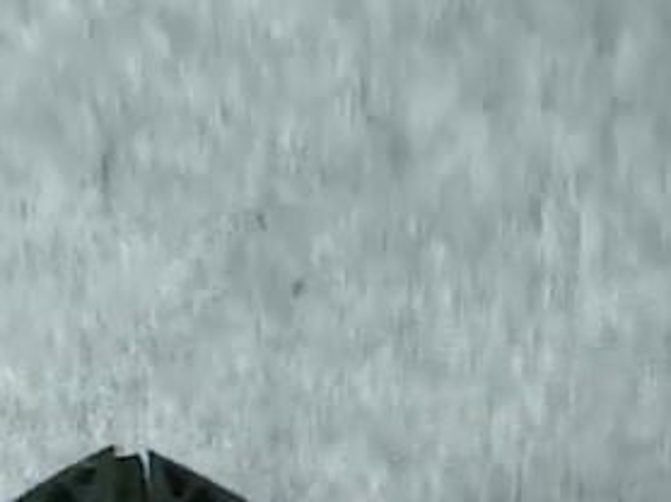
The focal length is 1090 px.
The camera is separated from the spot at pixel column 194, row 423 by 23.6 cm.
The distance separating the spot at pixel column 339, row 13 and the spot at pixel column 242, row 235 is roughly 4.8 cm.
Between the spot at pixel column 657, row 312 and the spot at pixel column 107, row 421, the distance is 11.8 cm.
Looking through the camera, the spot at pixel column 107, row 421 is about 23.5 cm away.
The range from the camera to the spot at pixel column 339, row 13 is 21.8 cm.
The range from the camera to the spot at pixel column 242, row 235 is 22.7 cm.
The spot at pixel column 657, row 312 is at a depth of 23.4 cm.
